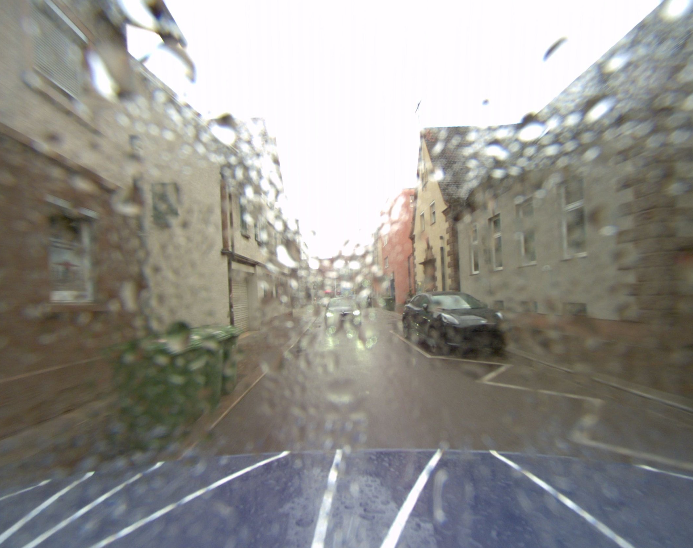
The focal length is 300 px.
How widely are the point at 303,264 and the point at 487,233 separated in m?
39.0

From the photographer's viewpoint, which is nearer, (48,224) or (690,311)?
(48,224)

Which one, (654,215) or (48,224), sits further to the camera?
(654,215)

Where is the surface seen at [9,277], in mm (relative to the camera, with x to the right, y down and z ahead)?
(-3940, 43, 3409)

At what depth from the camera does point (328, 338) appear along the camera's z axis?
11.7 metres

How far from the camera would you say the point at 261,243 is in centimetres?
1526

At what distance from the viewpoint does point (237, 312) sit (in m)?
12.1

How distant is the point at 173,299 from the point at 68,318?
20.7 ft

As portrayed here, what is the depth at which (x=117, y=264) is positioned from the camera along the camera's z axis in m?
5.15

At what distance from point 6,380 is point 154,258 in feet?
24.4

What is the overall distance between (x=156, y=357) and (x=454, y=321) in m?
5.93

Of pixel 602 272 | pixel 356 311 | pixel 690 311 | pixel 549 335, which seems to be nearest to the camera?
pixel 690 311

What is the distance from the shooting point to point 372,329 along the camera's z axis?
13275 millimetres

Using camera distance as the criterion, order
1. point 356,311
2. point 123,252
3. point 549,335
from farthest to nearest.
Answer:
1. point 356,311
2. point 549,335
3. point 123,252

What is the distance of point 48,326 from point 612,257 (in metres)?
11.0

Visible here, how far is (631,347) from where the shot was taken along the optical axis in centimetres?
689

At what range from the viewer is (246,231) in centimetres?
1266

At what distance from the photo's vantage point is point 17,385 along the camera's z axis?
3.34 metres

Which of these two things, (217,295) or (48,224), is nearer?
(48,224)

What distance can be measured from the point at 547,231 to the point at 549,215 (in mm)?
490

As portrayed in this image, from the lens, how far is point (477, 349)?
653 centimetres

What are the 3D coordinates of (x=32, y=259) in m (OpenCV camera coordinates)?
(-3.95, -0.17, 3.70)

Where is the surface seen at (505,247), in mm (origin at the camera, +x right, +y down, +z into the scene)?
(6215, -984, 11962)
